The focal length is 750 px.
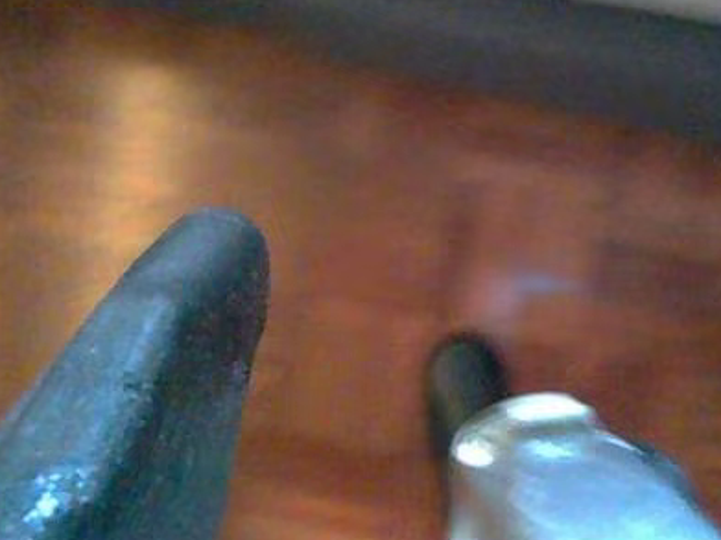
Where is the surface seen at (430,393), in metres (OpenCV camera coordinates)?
(0.063, 0.109, 0.662)

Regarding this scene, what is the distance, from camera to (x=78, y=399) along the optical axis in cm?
6.5

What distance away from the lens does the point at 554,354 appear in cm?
66.7

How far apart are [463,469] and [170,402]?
0.26m

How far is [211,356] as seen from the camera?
0.08 meters

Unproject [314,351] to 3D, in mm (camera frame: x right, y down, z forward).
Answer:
(-41, 74, 700)

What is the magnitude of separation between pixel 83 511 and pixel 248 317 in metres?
0.04

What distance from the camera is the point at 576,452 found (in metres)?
0.28

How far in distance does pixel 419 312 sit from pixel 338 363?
0.09m

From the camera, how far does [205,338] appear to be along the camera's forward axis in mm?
79

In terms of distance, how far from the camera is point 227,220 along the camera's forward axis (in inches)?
3.90

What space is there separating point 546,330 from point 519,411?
0.34 m

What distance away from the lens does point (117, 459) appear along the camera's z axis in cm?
6.3

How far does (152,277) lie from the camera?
0.261 feet

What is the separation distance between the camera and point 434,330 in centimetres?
67.6

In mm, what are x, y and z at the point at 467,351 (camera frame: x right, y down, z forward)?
(96, 72, 660)
